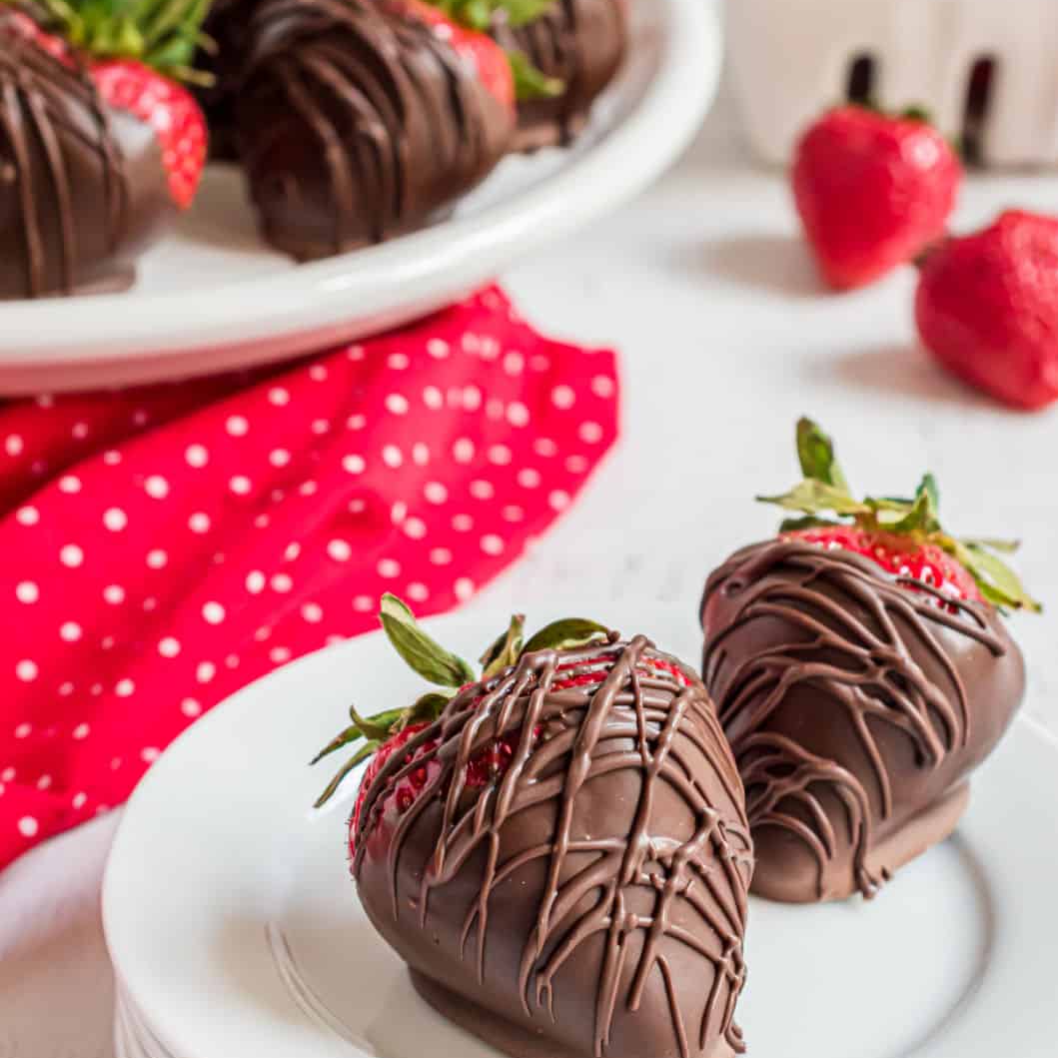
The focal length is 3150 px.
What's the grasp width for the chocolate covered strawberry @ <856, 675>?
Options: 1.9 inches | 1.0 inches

1.9 inches

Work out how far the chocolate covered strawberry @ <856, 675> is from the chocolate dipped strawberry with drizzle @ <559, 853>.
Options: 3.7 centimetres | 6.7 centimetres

6.7 centimetres

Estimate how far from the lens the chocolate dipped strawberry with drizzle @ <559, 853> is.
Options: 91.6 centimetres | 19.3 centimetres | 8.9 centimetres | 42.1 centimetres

42.1 centimetres

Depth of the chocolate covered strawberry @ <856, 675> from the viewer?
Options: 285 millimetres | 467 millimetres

467 millimetres

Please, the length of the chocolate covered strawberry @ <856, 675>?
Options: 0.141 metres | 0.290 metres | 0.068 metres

0.068 metres

